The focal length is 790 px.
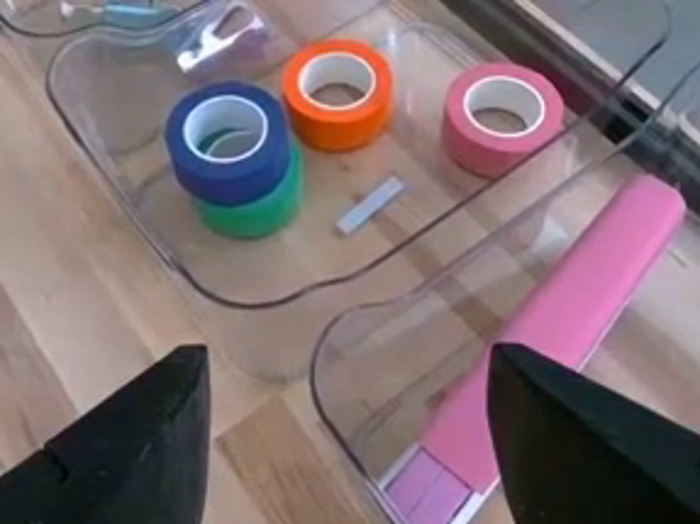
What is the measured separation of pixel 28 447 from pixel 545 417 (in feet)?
1.088

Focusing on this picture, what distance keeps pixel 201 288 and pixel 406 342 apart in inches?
4.19

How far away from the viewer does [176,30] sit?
478mm

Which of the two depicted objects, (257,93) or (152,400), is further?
(257,93)

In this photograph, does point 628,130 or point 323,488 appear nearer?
point 323,488

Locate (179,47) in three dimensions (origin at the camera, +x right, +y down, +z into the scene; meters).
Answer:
(-0.107, -0.134, 0.486)

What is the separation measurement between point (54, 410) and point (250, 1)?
0.938 ft

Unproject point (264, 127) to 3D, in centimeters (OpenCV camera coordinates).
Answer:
(-4.4, -6.7, 39.5)

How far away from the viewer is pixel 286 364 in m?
0.389

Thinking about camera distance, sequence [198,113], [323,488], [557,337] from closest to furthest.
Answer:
[557,337]
[323,488]
[198,113]

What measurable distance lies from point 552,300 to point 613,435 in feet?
0.828

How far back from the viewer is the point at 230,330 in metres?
0.397

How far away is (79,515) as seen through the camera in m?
0.062

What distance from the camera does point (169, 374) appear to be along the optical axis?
0.094m

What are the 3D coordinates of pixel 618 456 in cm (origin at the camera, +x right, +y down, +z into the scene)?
(2.5, 1.8, 7.7)

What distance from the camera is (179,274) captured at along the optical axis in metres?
0.409

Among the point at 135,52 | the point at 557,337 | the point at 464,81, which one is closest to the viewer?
the point at 557,337

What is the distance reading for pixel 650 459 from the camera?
0.075 metres

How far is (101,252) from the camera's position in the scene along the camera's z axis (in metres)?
0.416

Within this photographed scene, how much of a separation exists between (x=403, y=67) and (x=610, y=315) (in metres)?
0.221

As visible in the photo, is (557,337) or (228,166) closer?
(557,337)

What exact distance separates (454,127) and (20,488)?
38.6 centimetres

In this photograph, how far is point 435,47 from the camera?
491 mm
